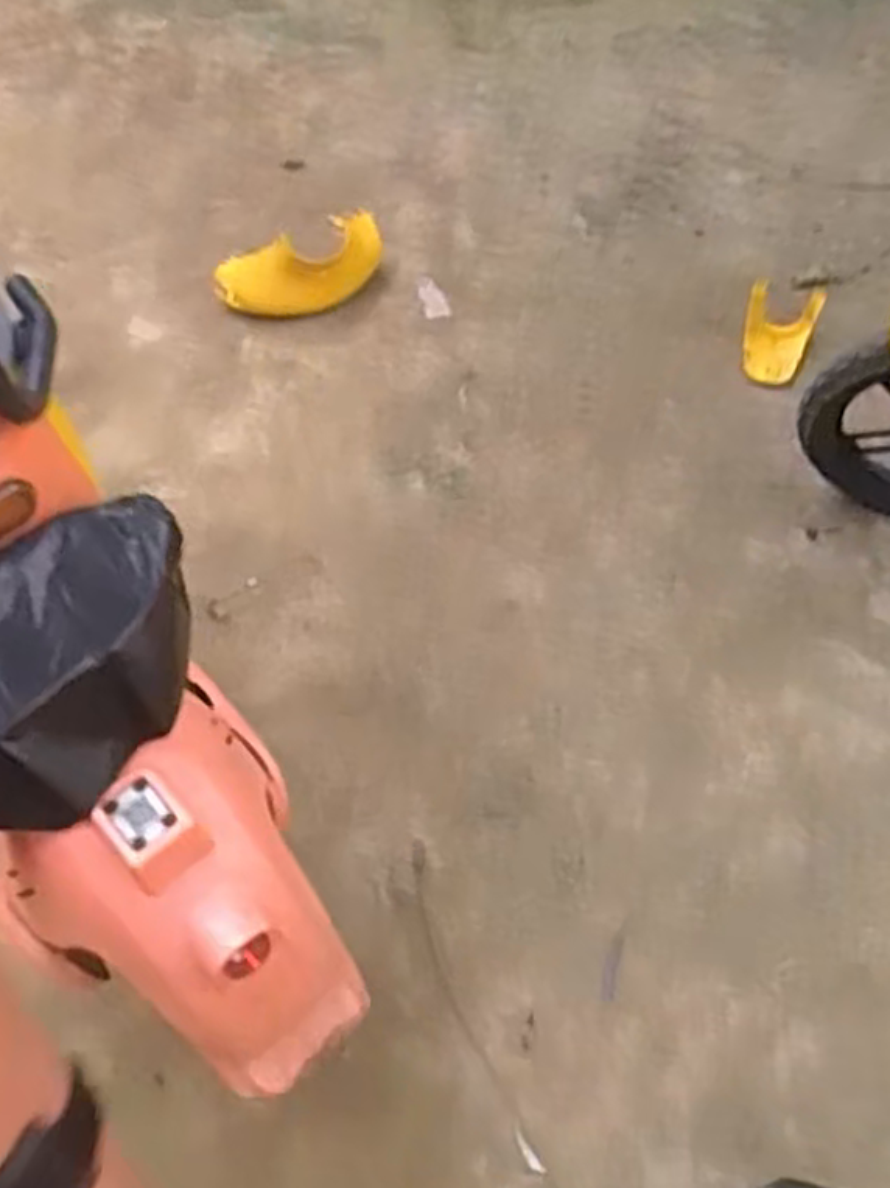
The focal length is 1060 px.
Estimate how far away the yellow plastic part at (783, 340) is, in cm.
173.0
